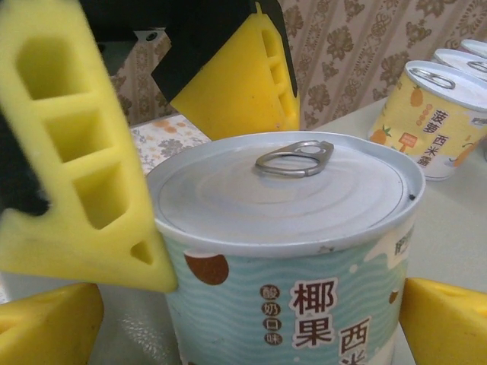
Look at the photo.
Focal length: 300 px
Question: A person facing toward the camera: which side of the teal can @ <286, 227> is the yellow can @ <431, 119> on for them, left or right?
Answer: Left

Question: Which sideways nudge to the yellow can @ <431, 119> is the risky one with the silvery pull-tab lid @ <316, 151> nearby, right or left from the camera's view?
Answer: Left

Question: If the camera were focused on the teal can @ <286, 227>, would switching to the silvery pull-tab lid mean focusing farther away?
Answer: Yes

